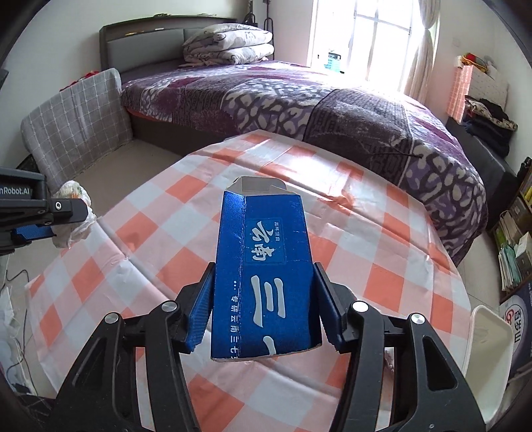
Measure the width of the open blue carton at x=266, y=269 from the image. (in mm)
53 mm

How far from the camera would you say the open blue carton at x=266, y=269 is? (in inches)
4.2 in

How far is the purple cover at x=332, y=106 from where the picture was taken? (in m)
0.446 m

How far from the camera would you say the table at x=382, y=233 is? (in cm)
27.5 cm

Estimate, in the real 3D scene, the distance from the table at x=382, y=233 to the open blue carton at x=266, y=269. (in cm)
24.5 cm

